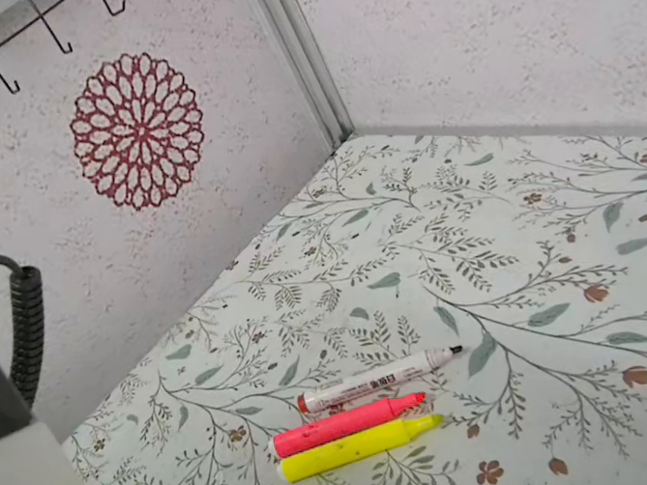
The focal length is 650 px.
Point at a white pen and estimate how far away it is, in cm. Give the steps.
Location: (418, 363)
Opposite edges: (299, 406), (461, 348)
Apparent span = √((461 - 299)² + (406 - 348)²) = 172 px
Physical span ≈ 12.9 cm
Distance = focal length · physical span / apparent span = 650 · 12.9 / 172 = 48.8 cm
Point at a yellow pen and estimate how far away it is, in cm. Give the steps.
Location: (398, 432)
Opposite edges: (282, 473), (443, 417)
Apparent span = √((443 - 282)² + (473 - 417)²) = 170 px
Physical span ≈ 12.0 cm
Distance = focal length · physical span / apparent span = 650 · 12.0 / 170 = 45.9 cm
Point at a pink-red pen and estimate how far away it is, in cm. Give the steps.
Location: (334, 428)
Opposite edges: (273, 448), (425, 398)
Apparent span = √((425 - 273)² + (448 - 398)²) = 160 px
Physical span ≈ 11.7 cm
Distance = focal length · physical span / apparent span = 650 · 11.7 / 160 = 47.5 cm
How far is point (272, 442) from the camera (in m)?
0.51
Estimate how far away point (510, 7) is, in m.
0.62
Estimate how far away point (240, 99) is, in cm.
83.5
